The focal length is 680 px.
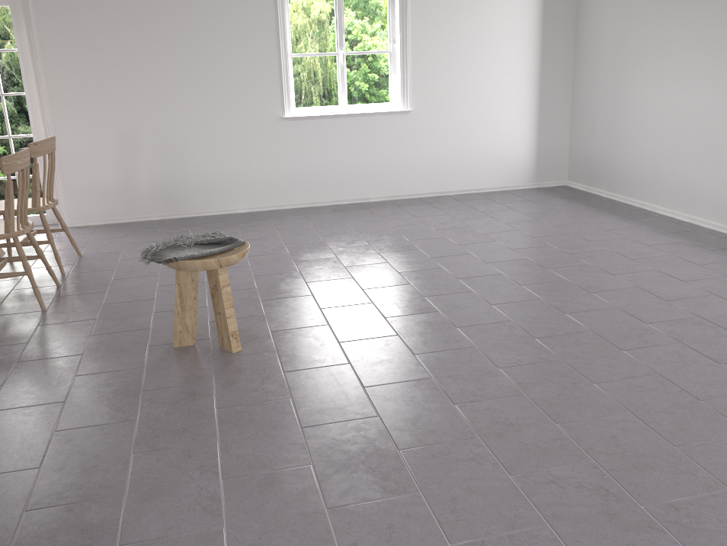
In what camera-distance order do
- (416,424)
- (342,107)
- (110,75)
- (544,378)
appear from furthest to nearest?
(342,107)
(110,75)
(544,378)
(416,424)

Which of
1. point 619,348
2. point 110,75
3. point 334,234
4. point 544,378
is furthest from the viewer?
point 110,75

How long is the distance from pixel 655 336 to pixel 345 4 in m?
4.43

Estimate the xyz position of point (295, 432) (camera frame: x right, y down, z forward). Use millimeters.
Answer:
(-252, 590, 2493)

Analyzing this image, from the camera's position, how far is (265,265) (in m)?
4.63

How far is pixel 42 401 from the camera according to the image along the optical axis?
110 inches

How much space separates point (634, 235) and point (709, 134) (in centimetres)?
95

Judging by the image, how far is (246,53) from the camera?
601cm

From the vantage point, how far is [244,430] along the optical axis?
8.27 ft

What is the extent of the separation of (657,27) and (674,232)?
5.77 feet

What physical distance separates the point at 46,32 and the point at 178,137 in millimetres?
1335

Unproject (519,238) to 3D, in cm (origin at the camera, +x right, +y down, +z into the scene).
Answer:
(117, -26, 509)

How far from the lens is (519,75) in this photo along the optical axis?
6673 millimetres

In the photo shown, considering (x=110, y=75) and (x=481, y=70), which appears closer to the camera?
(x=110, y=75)

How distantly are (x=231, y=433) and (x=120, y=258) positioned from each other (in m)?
2.84

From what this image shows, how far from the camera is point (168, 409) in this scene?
8.84 feet

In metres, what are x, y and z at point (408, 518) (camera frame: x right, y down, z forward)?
(0.13, 0.73, 2.00)

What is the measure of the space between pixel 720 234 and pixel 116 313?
4215 millimetres

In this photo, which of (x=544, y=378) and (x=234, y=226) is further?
(x=234, y=226)

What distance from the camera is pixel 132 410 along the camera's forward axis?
2697mm

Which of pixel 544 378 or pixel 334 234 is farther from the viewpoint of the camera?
pixel 334 234

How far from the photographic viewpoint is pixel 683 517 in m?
1.97

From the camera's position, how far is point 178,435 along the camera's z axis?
8.22ft
